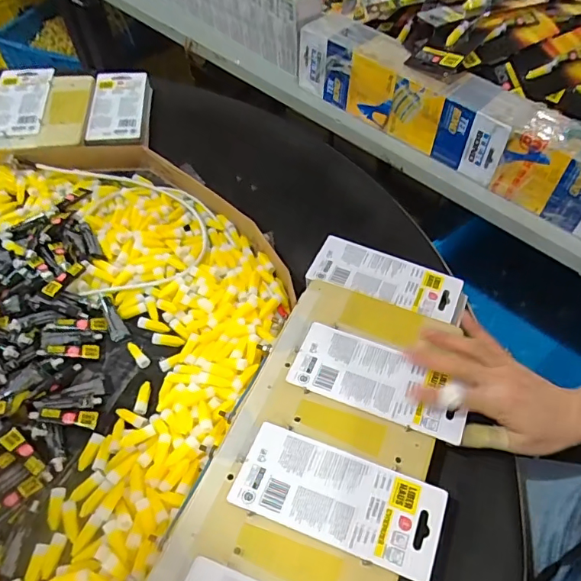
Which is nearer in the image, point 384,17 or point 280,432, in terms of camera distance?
point 280,432

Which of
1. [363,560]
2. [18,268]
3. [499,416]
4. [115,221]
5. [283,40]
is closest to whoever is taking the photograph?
[363,560]

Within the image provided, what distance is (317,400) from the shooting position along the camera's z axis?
41.5 cm

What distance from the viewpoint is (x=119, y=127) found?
66.5 cm

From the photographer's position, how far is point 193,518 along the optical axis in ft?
1.185

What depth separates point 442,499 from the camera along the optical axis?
0.360 metres

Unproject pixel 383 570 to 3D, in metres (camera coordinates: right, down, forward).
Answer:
(0.067, 0.199, 0.333)

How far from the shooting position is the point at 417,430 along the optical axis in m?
0.396

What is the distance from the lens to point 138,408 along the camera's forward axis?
442mm

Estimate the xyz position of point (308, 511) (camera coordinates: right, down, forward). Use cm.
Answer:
(1.4, 16.7, 35.9)

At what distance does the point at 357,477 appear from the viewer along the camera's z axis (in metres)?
0.373

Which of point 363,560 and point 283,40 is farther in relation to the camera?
point 283,40

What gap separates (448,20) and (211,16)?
40.1 cm

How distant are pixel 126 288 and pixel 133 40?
39.03 inches

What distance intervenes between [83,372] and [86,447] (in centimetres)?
7.8

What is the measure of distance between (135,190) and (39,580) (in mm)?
421

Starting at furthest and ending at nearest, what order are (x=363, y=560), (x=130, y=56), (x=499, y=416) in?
(x=130, y=56), (x=499, y=416), (x=363, y=560)

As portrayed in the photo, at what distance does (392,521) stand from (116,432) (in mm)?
245

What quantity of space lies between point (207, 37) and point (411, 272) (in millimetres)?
621

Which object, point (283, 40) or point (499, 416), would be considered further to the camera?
point (283, 40)

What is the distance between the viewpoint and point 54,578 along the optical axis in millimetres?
359

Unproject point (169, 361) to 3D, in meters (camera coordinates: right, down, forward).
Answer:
(-0.116, 0.069, 0.473)

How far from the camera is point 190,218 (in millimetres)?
589
